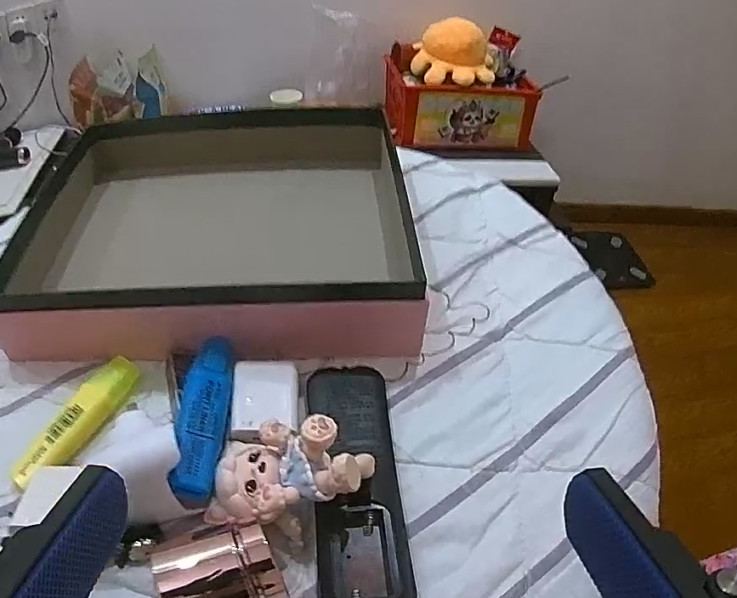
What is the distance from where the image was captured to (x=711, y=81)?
4.430ft

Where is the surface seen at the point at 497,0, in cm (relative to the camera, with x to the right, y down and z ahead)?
(32.9, -75.0, 113.5)

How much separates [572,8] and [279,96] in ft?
2.648

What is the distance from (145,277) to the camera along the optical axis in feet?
1.189

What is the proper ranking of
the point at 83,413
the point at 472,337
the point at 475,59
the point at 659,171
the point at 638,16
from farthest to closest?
the point at 659,171 > the point at 638,16 > the point at 475,59 > the point at 472,337 > the point at 83,413

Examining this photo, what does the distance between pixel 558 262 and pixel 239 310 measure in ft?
0.824

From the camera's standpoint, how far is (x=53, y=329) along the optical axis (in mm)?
288

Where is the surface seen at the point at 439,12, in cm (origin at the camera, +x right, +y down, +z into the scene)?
(18.1, -70.5, 114.5)

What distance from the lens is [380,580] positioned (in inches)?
8.54

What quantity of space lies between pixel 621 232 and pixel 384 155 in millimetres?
1523

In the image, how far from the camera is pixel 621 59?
1280 mm

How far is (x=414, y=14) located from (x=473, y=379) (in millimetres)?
1113

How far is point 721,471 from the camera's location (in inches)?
41.45

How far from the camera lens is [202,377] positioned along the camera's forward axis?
27.6cm

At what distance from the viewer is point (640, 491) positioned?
261 millimetres

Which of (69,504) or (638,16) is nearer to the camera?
(69,504)

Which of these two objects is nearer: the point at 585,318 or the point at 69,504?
the point at 69,504

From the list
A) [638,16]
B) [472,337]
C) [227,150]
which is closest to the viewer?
[472,337]

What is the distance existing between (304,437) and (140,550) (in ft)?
0.342

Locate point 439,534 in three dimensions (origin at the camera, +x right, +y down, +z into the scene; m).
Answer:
(0.037, 0.117, 0.242)

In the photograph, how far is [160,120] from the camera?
0.439 m

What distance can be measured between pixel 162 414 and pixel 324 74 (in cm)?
104.5

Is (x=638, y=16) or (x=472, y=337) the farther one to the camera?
(x=638, y=16)
